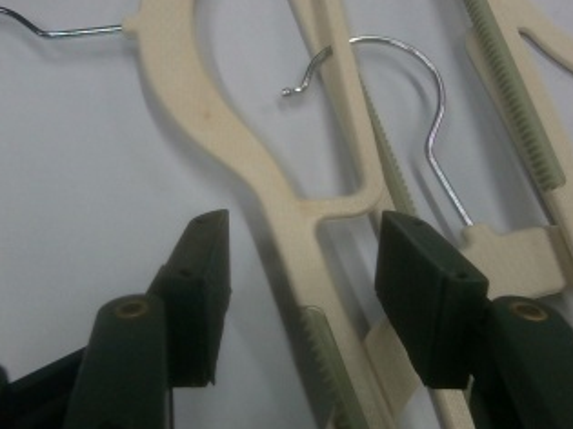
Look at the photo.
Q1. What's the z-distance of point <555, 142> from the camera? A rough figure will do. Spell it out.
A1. twelve centimetres

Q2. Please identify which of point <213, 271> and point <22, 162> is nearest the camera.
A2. point <213, 271>

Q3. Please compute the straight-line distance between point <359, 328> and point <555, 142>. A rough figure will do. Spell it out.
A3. eight centimetres

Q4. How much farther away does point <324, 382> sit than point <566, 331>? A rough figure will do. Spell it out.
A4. four centimetres

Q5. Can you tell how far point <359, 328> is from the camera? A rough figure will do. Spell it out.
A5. eleven centimetres

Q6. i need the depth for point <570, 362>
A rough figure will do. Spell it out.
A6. six centimetres

